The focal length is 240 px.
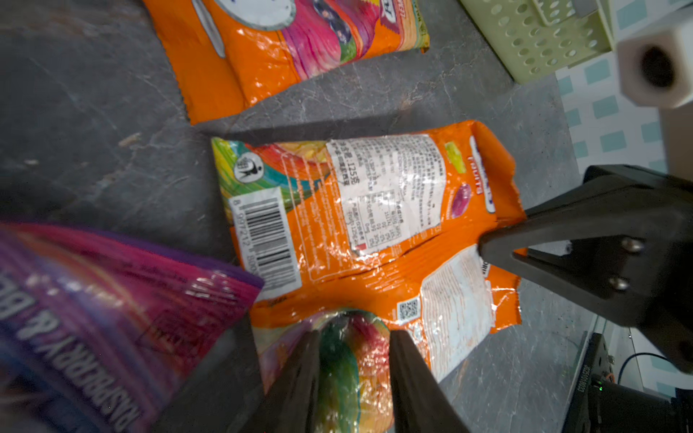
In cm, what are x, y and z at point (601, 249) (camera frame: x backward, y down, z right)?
(-12.7, 1.9, 13.3)

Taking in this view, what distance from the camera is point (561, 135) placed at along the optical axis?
39.3cm

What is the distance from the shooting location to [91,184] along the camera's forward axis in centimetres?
7.8

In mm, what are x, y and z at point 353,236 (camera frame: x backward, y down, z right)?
(-99, 10, 2)

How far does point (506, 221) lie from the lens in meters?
0.144

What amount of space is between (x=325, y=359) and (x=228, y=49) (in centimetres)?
11.3

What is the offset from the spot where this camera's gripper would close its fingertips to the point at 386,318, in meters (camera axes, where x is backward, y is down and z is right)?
(-0.010, -0.007, 0.016)

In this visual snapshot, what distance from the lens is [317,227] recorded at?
0.092 metres

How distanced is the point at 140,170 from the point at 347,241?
0.079m

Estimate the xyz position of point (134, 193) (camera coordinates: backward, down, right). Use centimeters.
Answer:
(-8.4, -0.5, -7.5)

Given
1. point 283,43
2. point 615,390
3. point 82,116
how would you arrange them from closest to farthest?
point 82,116
point 283,43
point 615,390

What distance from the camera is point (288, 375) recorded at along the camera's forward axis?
0.229 feet

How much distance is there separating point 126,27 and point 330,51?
7.8 cm

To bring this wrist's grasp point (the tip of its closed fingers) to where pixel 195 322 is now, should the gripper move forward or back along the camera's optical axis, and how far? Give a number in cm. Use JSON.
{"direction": "back", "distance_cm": 2.3}

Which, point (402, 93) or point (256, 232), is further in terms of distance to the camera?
point (402, 93)

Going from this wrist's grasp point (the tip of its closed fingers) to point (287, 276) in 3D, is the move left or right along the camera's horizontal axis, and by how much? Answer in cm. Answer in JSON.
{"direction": "left", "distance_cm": 2.3}

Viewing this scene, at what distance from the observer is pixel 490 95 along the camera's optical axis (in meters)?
0.256

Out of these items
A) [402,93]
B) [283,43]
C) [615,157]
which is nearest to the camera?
[283,43]

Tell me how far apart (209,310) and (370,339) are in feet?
0.188

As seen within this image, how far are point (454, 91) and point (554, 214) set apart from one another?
5.18 inches

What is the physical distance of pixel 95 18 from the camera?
0.084m

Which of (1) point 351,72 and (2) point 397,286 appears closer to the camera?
(2) point 397,286

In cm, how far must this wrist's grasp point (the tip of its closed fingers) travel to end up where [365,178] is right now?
6.4

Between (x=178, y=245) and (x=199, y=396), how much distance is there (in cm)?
5.2

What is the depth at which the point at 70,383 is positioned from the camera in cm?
5.1

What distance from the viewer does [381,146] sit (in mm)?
108

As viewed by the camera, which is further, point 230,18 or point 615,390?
point 615,390
